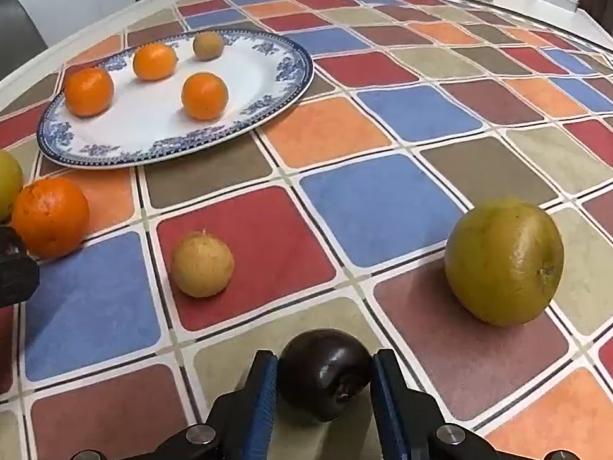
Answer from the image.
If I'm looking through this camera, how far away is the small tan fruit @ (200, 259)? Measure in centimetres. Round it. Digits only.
14
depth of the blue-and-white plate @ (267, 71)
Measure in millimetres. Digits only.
273
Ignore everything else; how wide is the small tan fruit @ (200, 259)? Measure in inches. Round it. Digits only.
1
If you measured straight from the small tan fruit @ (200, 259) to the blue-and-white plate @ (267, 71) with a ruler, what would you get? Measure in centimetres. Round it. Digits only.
20
